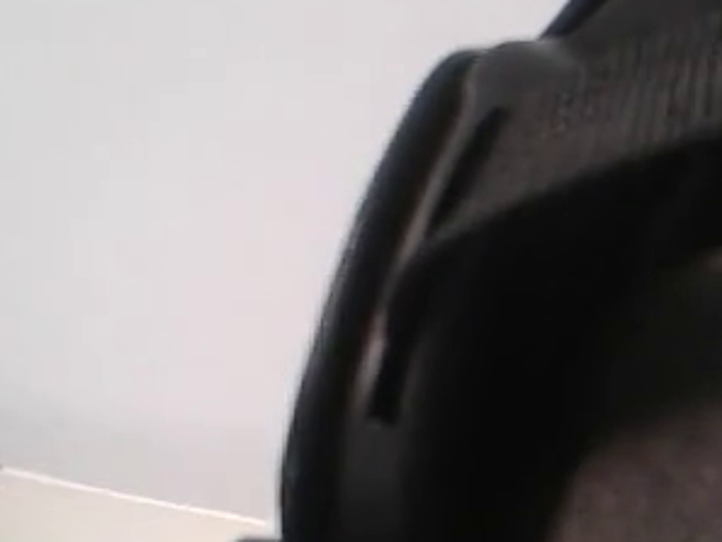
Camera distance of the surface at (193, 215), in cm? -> 77.5
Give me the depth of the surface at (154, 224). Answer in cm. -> 80.7
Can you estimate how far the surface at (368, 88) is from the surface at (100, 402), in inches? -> 24.6
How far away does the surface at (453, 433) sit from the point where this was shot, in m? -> 0.091
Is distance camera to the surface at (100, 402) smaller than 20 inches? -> No
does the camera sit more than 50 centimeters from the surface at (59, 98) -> Yes
